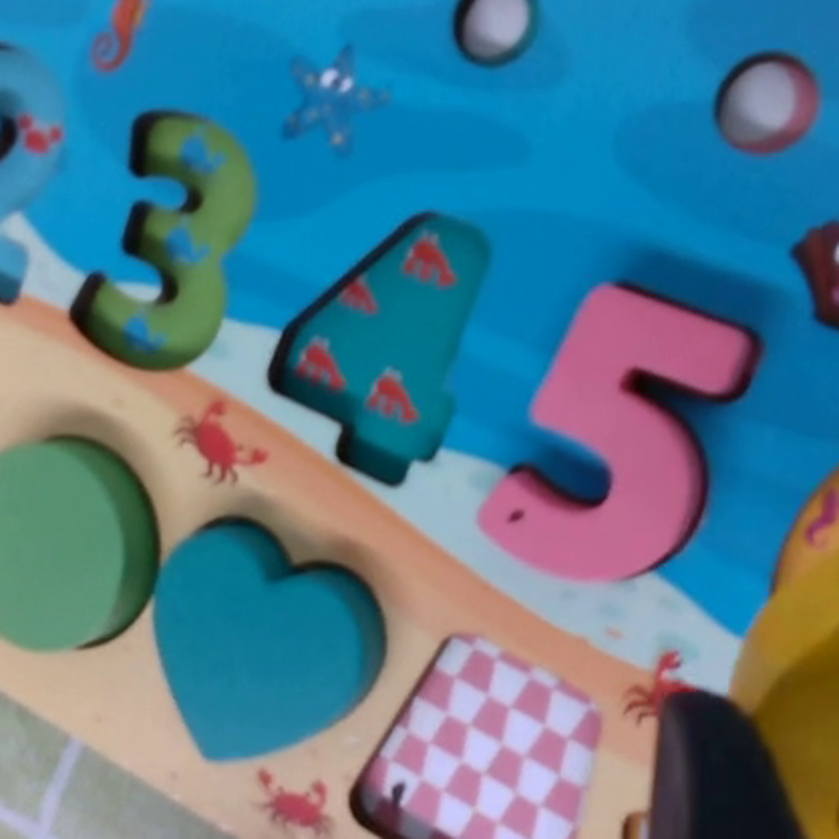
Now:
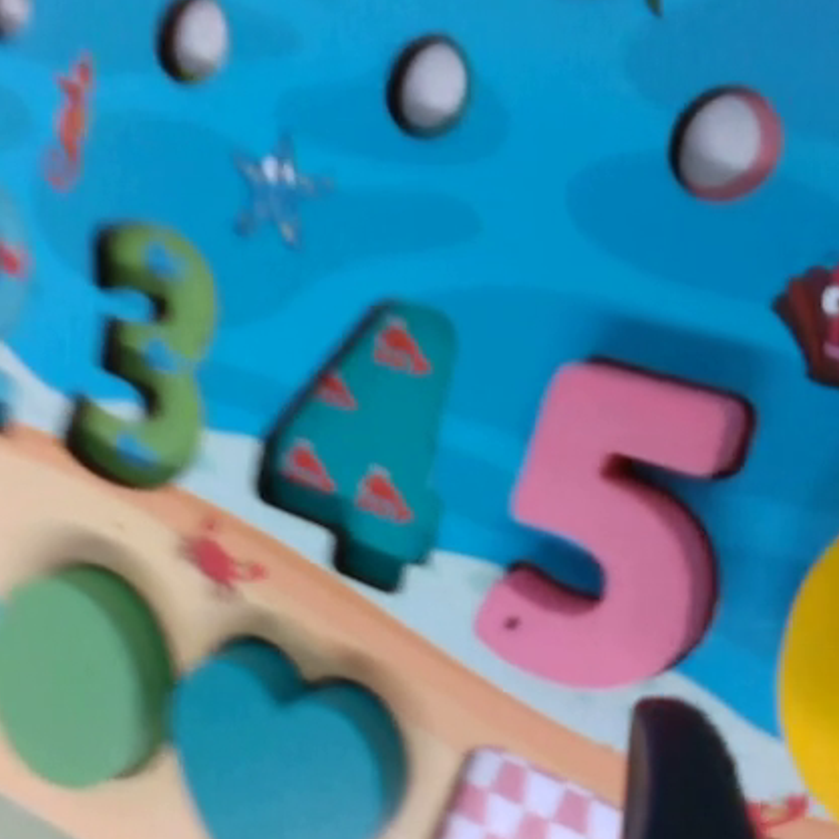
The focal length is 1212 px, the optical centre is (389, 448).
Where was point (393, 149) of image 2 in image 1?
[454, 74]
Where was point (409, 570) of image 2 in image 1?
[412, 466]
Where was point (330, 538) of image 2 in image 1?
[337, 431]
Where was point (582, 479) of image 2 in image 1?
[603, 391]
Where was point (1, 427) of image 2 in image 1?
[8, 299]
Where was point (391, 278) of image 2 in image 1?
[433, 192]
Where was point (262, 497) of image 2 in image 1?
[273, 388]
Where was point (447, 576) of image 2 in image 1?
[450, 474]
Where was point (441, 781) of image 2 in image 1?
[415, 665]
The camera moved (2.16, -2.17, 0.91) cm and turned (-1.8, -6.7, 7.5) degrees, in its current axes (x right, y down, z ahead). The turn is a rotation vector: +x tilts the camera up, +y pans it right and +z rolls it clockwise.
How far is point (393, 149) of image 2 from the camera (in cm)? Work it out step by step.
Match in image 1: (454, 74)
Lens distortion: small
With the camera's turn undone = (454, 74) rotated by (1.8, 6.7, -7.5) degrees = (545, 13)
Parallax in x = 545 - 393 = 152 px
Pixels from centre = 545 - 389 = 156 px
Depth = (focal length · move right - pixels from centre · move ahead) / parallax = (1212 · 2.16 - 156 · 0.91) / 152 = (2617.92 - 141.96) / 152 = 2475.96 / 152 = 16.3 cm
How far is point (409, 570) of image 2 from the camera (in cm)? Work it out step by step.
Match in image 1: (412, 466)
Lens distortion: small
With the camera's turn undone = (412, 466) rotated by (1.8, 6.7, -7.5) degrees = (554, 415)
Parallax in y = 415 - 570 = -155 px
Pixels from centre = 415 - 448 = -33 px
Depth = (focal length · move down - pixels from centre · move ahead) / parallax = (1212 · (-2.17) - (-33) · 0.91) / (-155) = (-2630.04 - (-30.03)) / (-155) = -2600.01 / (-155) = 16.8 cm
